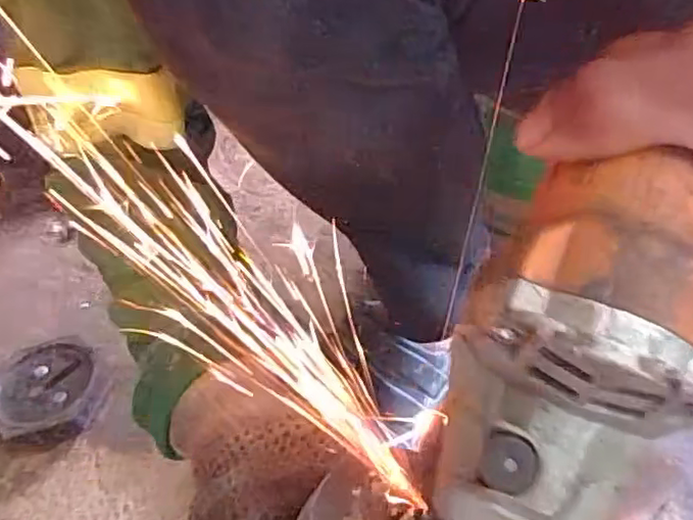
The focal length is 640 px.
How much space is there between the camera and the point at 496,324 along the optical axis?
0.563 feet

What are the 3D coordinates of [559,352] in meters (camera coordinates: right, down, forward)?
(0.055, 0.024, 0.162)

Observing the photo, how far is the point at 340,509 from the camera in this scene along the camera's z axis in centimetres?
22.1

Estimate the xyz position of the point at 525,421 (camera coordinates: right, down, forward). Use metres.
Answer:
(0.052, 0.047, 0.180)

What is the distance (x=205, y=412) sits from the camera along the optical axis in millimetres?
289

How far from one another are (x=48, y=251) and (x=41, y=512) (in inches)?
12.37

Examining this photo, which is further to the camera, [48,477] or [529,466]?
[48,477]

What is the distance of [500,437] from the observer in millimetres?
176

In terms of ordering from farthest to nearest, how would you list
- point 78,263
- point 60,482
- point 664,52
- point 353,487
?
point 78,263 → point 60,482 → point 353,487 → point 664,52

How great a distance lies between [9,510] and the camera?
519 mm

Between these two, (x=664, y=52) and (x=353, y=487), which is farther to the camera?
(x=353, y=487)

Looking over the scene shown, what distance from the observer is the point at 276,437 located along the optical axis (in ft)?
0.882

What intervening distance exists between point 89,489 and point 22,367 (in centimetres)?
13.7

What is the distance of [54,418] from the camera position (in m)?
0.540

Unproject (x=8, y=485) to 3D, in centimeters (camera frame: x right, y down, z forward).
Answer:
(-27.6, 18.7, 53.6)

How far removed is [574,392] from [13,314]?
0.650 meters

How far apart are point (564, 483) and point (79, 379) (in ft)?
1.641

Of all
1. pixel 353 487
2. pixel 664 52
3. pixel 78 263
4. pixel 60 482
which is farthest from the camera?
pixel 78 263

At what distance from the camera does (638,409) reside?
16.8 centimetres

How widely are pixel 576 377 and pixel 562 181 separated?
61mm

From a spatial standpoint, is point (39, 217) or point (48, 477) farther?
point (39, 217)

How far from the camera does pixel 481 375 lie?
18.8 cm
